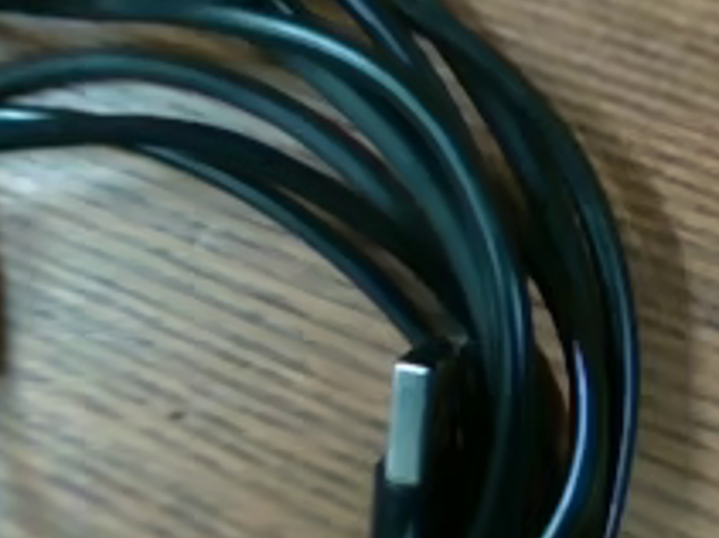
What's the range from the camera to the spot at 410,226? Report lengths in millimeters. about 133 millimetres
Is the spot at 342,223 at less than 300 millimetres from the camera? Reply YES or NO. YES
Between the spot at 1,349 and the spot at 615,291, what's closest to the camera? the spot at 615,291
